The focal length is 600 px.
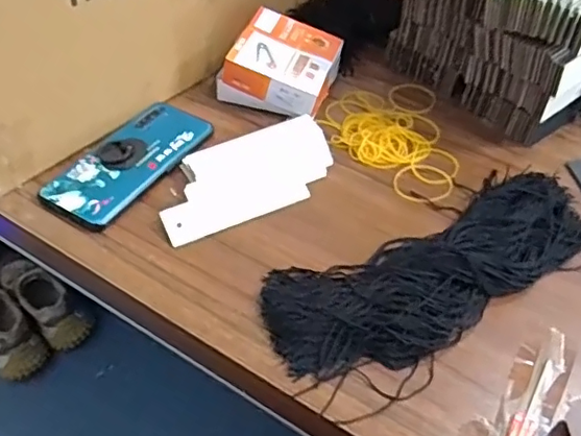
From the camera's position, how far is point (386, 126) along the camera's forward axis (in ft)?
1.927

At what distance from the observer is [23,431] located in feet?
3.834

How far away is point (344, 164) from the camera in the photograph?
55.6 cm

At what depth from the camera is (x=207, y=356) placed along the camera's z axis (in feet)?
1.410

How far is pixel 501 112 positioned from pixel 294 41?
22.0 centimetres

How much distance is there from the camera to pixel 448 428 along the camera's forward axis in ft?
1.282

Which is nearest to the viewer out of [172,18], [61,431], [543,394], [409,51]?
[543,394]

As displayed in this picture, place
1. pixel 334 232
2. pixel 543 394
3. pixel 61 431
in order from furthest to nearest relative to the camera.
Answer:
pixel 61 431
pixel 334 232
pixel 543 394

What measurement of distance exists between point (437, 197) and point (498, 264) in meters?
0.097

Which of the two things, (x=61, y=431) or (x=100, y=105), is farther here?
(x=61, y=431)

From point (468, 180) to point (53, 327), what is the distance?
3.212ft

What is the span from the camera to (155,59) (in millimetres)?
573

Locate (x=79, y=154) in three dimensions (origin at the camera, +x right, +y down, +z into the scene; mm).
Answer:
(-193, -58, 552)

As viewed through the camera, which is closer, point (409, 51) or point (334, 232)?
point (334, 232)

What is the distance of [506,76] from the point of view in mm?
557

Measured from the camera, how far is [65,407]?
119.4 cm

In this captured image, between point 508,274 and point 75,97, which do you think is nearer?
point 508,274

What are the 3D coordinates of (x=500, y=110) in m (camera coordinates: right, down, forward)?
(0.205, -0.105, 0.585)

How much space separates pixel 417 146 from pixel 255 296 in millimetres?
232

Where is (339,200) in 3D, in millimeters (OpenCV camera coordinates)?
(43, -15, 526)

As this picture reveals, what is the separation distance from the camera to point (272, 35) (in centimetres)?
61.5

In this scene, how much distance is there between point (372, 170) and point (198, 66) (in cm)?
21.8

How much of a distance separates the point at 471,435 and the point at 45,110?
0.413m
